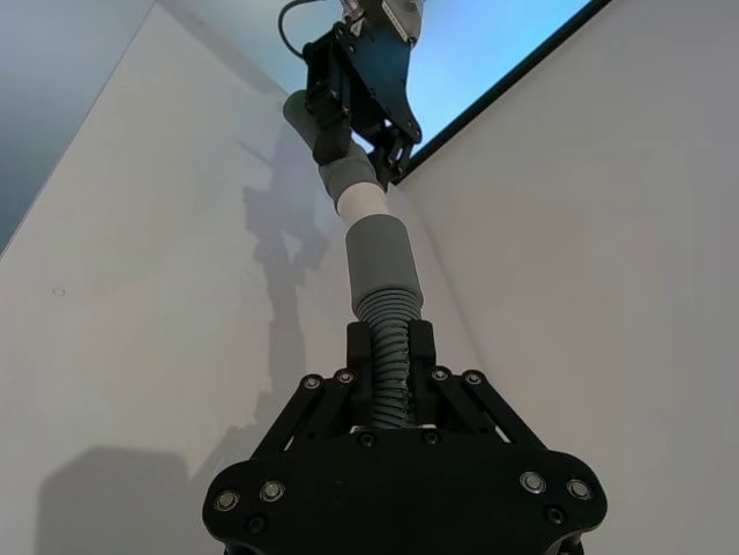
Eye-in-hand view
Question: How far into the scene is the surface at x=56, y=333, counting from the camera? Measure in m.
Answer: Close to 0.211 meters.

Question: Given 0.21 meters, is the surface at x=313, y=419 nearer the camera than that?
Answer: yes

